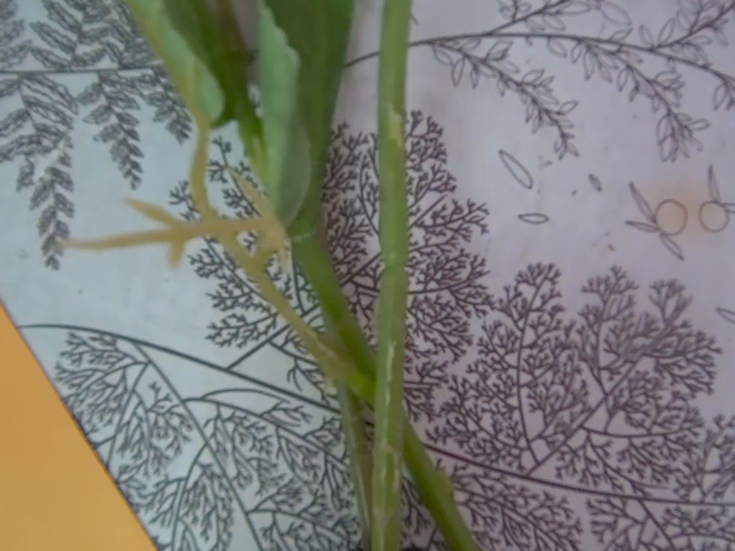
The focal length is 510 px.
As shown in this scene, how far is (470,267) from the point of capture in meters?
0.101

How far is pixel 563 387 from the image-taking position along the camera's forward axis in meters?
0.101

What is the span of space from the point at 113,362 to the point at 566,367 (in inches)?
3.48

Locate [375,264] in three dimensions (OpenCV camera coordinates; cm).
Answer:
(0.2, -0.2, 10.1)

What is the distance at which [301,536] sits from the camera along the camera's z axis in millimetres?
98

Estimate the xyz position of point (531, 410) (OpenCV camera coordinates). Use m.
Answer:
(0.033, 0.025, 0.100)

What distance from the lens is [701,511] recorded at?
0.100 metres

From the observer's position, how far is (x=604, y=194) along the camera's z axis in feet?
0.338

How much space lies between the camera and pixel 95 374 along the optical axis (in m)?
0.098

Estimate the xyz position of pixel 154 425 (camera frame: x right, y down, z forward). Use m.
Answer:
(-0.040, 0.027, 0.098)

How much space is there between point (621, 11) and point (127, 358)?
0.118m

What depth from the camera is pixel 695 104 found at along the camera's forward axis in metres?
0.104

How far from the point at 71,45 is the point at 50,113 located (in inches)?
0.50

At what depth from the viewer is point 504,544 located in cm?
9.9

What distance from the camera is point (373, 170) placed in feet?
0.333

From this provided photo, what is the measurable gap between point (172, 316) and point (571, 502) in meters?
0.086

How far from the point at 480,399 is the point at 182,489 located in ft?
0.196

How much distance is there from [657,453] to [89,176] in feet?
0.404
